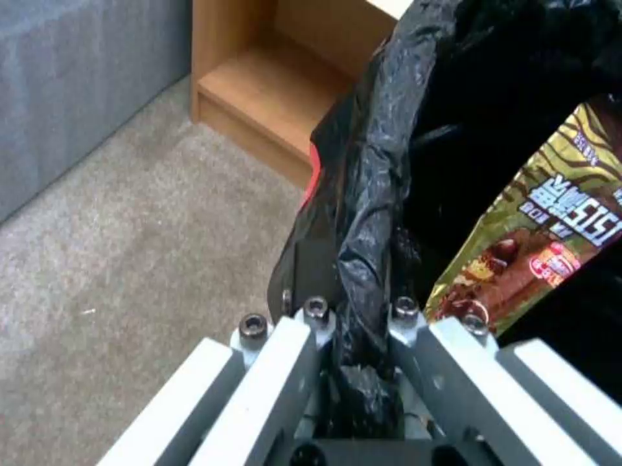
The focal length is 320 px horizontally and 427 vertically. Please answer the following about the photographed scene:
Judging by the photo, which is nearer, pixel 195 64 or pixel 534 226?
pixel 534 226

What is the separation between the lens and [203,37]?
538mm

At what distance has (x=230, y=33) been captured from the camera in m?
0.603

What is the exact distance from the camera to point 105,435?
1.073 feet

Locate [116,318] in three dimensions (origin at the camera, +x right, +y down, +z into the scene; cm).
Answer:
(-23.9, 8.0, 38.9)

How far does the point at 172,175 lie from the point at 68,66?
17.3 cm

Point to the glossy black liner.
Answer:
(363, 213)

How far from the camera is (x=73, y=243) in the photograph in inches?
16.54

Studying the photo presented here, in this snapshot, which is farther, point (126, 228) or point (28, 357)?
point (126, 228)

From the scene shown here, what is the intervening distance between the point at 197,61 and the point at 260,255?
0.931 ft

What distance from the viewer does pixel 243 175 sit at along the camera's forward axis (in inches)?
22.77

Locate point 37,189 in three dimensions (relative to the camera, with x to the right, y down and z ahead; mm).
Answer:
(-370, -42, 426)

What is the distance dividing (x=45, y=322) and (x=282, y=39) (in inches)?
24.23

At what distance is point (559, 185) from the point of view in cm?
17.0

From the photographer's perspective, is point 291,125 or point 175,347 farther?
point 291,125

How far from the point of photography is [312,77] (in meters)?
0.694

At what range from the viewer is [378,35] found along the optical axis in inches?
27.61

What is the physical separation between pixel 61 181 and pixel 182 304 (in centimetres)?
23.3
